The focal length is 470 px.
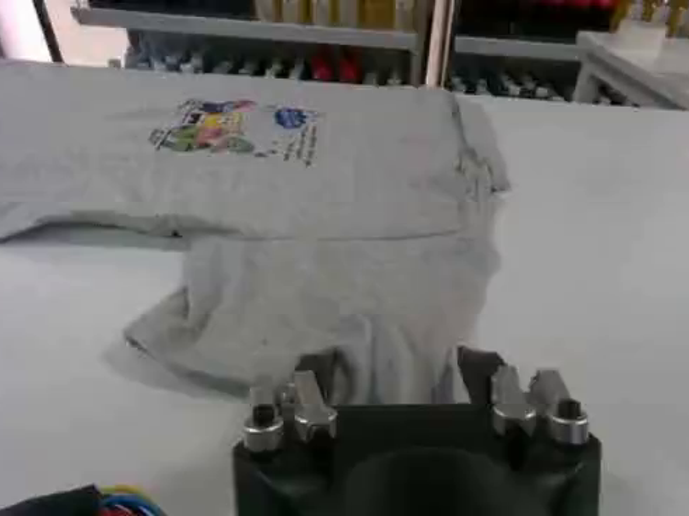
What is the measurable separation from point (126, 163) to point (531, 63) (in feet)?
4.524

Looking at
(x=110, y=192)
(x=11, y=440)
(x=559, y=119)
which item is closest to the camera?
(x=11, y=440)

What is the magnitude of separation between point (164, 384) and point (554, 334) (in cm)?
20.4

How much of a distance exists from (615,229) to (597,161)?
0.437ft

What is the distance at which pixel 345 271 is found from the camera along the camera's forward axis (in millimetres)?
288

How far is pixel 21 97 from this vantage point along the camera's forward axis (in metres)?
0.507

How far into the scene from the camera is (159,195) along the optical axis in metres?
0.358

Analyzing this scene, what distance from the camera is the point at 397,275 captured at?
288mm

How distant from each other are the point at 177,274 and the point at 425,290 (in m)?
0.149

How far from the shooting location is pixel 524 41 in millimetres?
1203

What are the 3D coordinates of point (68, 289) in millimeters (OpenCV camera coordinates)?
(-153, 18, 273)

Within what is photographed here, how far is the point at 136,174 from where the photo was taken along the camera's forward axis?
383 millimetres

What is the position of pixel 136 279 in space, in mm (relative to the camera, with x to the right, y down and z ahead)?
(-120, 13, 281)

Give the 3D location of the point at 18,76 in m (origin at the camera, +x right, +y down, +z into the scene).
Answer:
(-0.362, -0.203, 0.557)

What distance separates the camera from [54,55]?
1.251 meters

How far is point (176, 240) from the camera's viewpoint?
31.6 cm

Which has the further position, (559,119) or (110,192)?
(559,119)

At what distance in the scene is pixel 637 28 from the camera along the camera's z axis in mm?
945

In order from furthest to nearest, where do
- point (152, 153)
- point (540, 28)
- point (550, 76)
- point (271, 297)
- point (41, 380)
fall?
point (550, 76), point (540, 28), point (152, 153), point (271, 297), point (41, 380)

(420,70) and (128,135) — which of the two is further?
(420,70)

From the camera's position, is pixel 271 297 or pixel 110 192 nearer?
pixel 271 297

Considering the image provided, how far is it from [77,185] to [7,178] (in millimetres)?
53

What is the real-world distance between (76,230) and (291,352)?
7.30 inches
